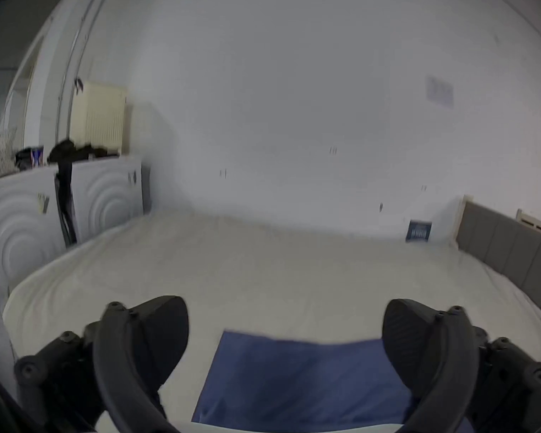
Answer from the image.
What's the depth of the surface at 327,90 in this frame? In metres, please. 0.960 m
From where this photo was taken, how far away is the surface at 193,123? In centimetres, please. 117.2 cm
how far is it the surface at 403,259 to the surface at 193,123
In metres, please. 1.447 m
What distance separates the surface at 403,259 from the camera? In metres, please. 0.815 m
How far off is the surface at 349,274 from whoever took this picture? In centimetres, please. 70.4 cm
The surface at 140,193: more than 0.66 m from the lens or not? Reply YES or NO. YES
